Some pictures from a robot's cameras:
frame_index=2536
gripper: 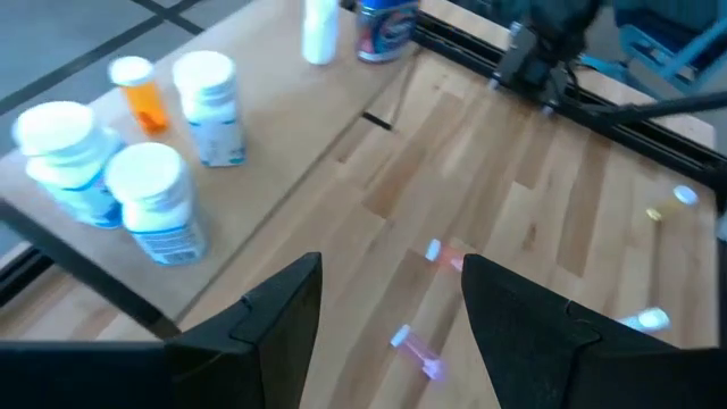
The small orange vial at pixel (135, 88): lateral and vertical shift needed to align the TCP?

7.4 inches to the left, 1.8 inches up

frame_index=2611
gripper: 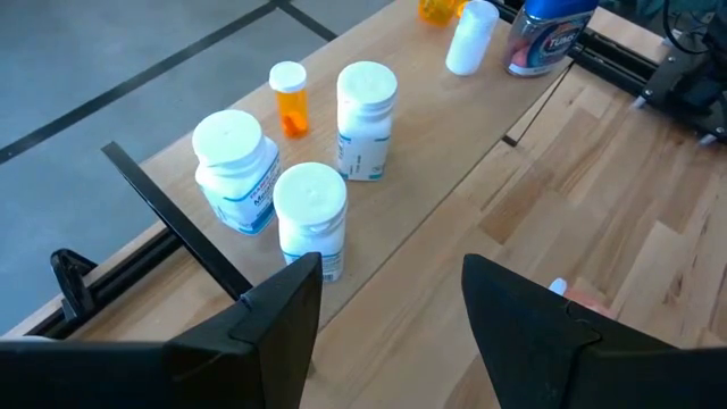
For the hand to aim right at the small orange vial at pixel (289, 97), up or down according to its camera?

up

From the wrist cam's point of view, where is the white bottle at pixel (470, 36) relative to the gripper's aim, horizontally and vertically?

3.3 inches to the right, 3.4 inches up

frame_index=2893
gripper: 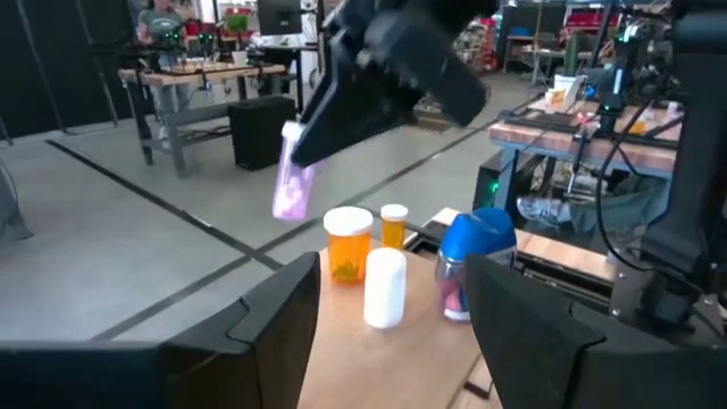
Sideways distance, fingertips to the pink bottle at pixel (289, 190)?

2.4 inches to the left

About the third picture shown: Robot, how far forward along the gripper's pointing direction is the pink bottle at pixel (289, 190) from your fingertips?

approximately 5.3 inches

